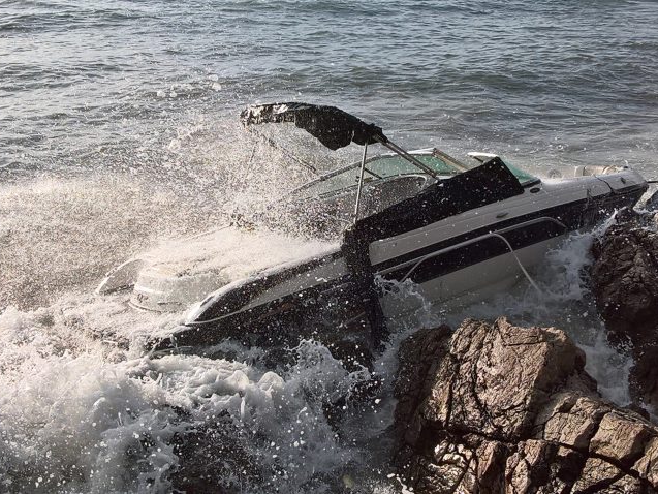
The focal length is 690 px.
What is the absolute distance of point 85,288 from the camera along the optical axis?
7.95 m

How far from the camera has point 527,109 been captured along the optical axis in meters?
14.7

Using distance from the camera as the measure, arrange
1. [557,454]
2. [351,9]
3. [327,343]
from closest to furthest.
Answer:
[557,454] < [327,343] < [351,9]

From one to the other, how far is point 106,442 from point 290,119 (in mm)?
3195

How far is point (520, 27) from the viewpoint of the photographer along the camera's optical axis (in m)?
20.6

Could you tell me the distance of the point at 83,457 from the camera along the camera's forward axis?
16.4 ft

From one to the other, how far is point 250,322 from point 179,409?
945 mm

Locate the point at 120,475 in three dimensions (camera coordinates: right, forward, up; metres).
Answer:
(-1.47, 4.87, -1.61)

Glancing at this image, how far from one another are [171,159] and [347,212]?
6195mm

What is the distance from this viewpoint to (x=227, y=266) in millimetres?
6275

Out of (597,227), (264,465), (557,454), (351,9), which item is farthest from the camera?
(351,9)

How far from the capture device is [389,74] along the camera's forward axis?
1656 cm

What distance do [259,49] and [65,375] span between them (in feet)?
49.3

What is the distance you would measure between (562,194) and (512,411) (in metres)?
3.33

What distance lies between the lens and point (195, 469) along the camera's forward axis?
493cm

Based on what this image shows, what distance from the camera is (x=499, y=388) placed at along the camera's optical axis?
15.9 ft

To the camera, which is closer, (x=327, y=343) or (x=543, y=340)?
(x=543, y=340)

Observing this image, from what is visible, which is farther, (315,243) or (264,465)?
(315,243)

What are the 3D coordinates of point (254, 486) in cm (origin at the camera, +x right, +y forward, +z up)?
(-53, 492, -171)

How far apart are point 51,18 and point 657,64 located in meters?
17.8

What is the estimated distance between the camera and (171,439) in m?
5.09

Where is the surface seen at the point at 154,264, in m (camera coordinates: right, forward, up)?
(-1.66, 6.59, -0.16)

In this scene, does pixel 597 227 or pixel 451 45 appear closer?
pixel 597 227
